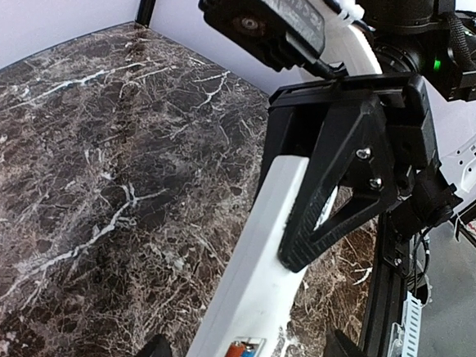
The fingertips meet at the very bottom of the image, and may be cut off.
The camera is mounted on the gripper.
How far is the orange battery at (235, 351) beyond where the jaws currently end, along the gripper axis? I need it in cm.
approximately 1.5 cm
